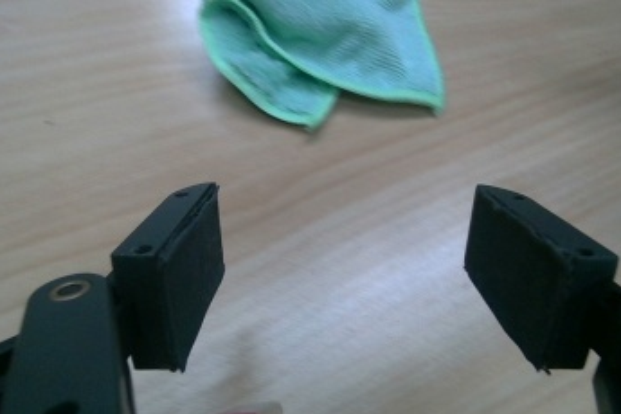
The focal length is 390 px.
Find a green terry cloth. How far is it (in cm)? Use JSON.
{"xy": [296, 49], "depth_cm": 20.2}
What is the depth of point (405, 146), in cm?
19.1
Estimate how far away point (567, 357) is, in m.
0.077
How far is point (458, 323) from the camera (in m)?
0.142
